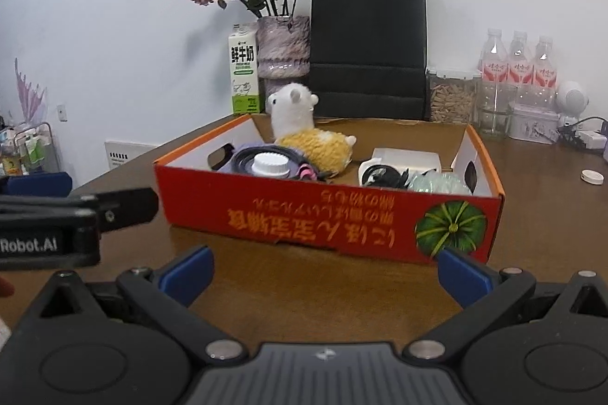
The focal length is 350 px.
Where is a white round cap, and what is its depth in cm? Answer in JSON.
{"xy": [268, 163], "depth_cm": 37.0}
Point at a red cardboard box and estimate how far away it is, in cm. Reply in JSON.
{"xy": [340, 216], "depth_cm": 28.4}
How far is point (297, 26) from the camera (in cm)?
73.9
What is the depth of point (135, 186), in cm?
45.5
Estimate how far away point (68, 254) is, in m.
0.101
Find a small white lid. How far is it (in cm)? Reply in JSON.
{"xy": [595, 178], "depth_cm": 41.6}
